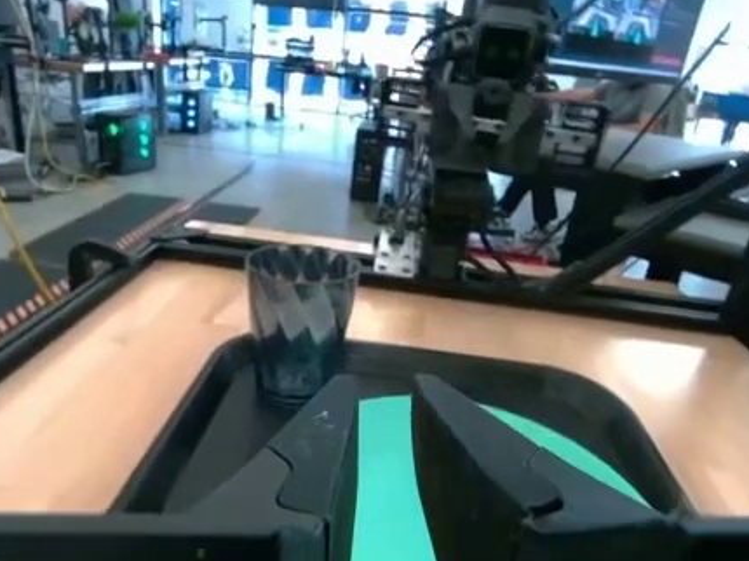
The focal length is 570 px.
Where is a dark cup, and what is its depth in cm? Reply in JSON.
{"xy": [288, 338], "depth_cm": 44.5}
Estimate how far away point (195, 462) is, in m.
0.394
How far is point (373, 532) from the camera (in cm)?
34.3
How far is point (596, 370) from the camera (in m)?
0.574
